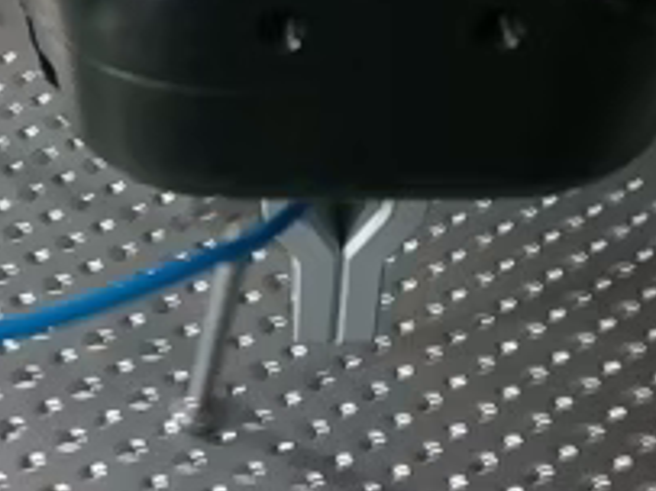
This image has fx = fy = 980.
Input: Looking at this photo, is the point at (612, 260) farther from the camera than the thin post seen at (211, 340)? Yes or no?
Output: Yes
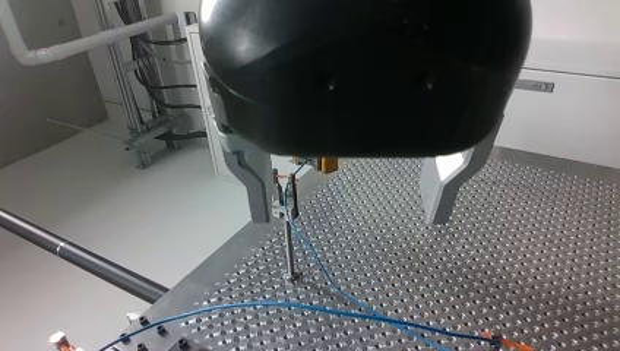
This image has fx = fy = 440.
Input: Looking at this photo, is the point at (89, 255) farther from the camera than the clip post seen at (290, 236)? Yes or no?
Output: Yes
